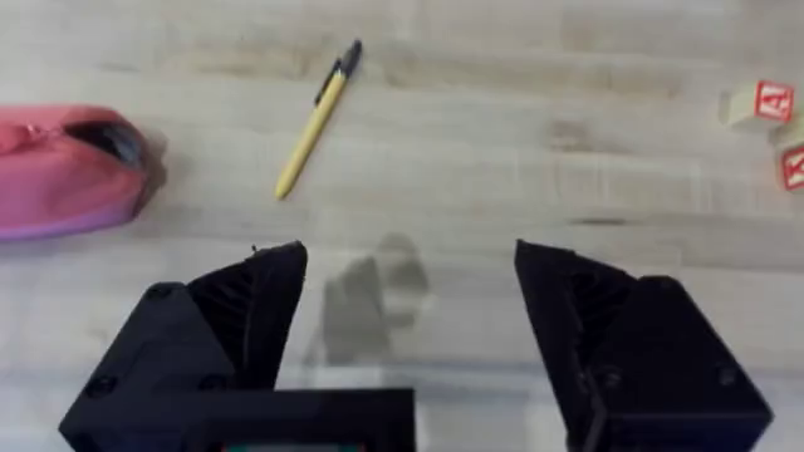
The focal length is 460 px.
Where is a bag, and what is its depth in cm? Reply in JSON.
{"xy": [70, 146], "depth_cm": 27.9}
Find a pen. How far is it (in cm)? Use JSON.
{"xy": [344, 67], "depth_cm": 37.1}
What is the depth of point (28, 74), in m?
0.361
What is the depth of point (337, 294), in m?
0.349
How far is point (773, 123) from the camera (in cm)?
37.0
